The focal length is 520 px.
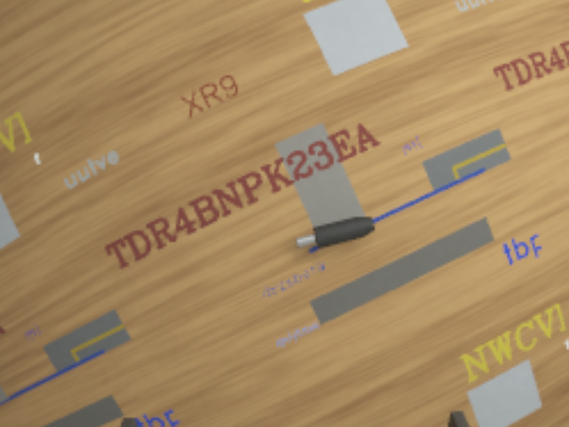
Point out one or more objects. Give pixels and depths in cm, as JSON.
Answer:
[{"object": "plug", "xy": [339, 231], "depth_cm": 27.0}]

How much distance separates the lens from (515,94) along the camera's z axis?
0.282 m

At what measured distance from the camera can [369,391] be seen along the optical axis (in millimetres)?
289

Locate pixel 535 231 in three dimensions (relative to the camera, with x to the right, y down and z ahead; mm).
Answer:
(151, 7, 288)

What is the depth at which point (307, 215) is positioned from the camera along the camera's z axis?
280mm

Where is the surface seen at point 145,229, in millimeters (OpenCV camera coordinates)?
(-75, 8, 275)

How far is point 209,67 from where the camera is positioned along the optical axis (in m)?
0.272

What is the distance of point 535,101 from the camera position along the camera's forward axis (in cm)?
28.3

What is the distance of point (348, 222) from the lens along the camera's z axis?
27.1 cm

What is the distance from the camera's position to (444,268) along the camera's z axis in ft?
0.940

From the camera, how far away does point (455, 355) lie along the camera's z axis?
0.290 m
